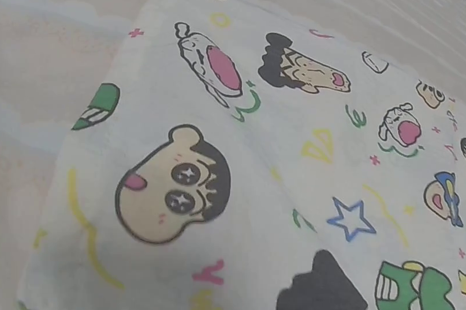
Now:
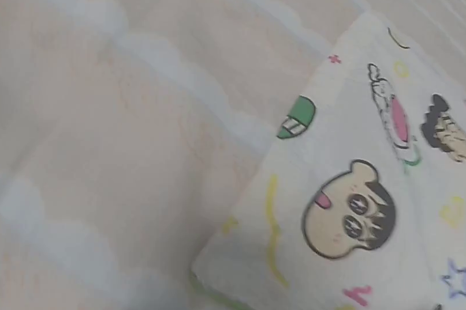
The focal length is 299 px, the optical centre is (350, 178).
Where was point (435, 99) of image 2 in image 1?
[271, 38]
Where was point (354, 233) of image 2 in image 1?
[181, 207]
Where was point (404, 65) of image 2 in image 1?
[224, 15]
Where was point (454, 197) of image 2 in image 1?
[320, 130]
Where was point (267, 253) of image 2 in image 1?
[81, 259]
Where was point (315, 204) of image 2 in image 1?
[124, 188]
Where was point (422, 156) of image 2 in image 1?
[262, 99]
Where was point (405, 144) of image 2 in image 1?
[236, 92]
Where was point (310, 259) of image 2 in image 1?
[139, 250]
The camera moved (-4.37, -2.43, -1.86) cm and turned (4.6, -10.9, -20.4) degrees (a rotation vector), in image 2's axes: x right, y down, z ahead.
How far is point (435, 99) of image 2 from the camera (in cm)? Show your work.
Match in image 1: (271, 38)
Lens distortion: too large to triangulate
Depth by eye ≈ 20.5 cm
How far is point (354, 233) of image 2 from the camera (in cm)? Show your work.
Match in image 1: (181, 207)
Lens distortion: too large to triangulate
Depth by eye ≈ 12.5 cm
